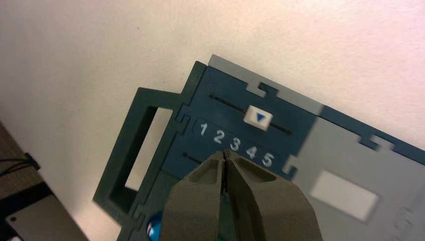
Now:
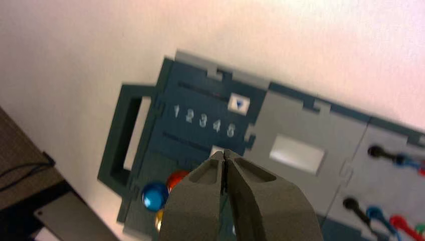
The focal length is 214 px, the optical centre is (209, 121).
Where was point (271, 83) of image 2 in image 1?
[325, 107]
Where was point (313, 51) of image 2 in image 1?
[356, 73]
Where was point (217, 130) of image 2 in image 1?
[251, 157]
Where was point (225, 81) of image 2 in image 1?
[268, 98]
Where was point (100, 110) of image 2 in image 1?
[101, 111]
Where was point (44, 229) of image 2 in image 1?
[16, 239]
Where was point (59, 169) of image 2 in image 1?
[43, 175]
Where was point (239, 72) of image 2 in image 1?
[287, 89]
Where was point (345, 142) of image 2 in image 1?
[406, 188]
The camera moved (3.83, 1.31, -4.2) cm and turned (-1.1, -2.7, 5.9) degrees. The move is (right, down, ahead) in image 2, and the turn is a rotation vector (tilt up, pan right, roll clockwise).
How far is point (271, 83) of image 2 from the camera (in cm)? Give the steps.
Same point in image 1: (325, 107)
Lens distortion: small
Without the rotation = (325, 107) rotated by (1.1, 2.7, -5.9) degrees = (336, 90)
Shift in x = 336 − 271 = 65 px
Pixels from centre = 336 − 209 = 127 px
Depth = (focal length × move right − pixels from centre × move ahead) ÷ shift = (214 × 3.83 − 127 × (-4.2)) ÷ 65 = (819.62 − (-533.4)) ÷ 65 = 1353.02 ÷ 65 = 20.8 cm
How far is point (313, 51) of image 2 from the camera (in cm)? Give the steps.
Same point in image 1: (356, 73)
Lens distortion: small
Without the rotation = (356, 73) rotated by (1.1, 2.7, -5.9) degrees = (366, 51)
Shift in x = 366 − 313 = 53 px
Pixels from centre = 366 − 209 = 157 px
Depth = (focal length × move right − pixels from centre × move ahead) ÷ shift = (214 × 3.83 − 157 × (-4.2)) ÷ 53 = (819.62 − (-659.4)) ÷ 53 = 1479.02 ÷ 53 = 27.9 cm
